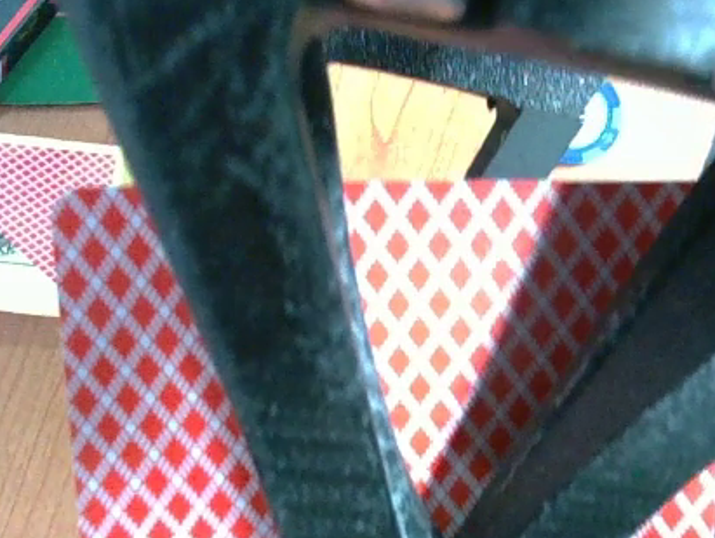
Are the camera and the red-backed deck at <552, 329> separated by more than 34 millimetres? True or false?
Answer: true
depth of point <277, 309>
(Unit: millimeters)
Answer: 43
Tell me the depth offset from point <366, 300> to point <707, 157>. (Unit: millimeters)
Answer: 209
For my depth test, please say which of point <218, 225> and point <449, 282> is the farther object.
Answer: point <449, 282>
